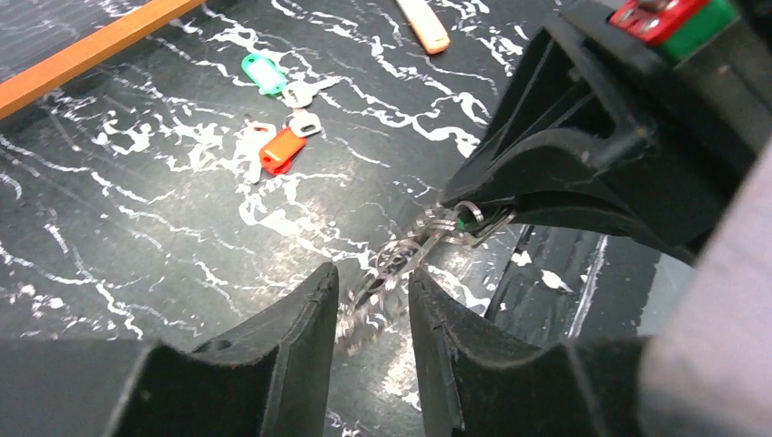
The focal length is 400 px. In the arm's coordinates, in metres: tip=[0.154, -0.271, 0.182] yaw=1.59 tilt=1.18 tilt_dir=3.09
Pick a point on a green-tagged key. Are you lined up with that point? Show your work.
Green-tagged key: at (259, 66)
Where the gripper would land, going straight down: (341, 307)
Offset right in the picture ≈ -0.080 m
Offset up in the picture ≈ 0.210 m
Picture right, in the arm's axes = (cos(yaw), sin(yaw)) = (cos(1.59), sin(1.59)) = (-0.019, 1.000)
Picture up, in the arm's axes = (-sin(yaw), cos(yaw)) = (-1.000, -0.019)
Move = offset right × picture right + offset up × picture up = -0.080 × (-0.019, 1.000) + 0.210 × (-1.000, -0.019) = (-0.208, -0.084) m
New position = tip + move = (0.154, -0.271) + (-0.208, -0.084) = (-0.054, -0.355) m
Length of the move = √((-0.208)² + (-0.084)²) = 0.224 m
Lined up (within 0.02 m)? 0.224 ≥ 0.02, so no
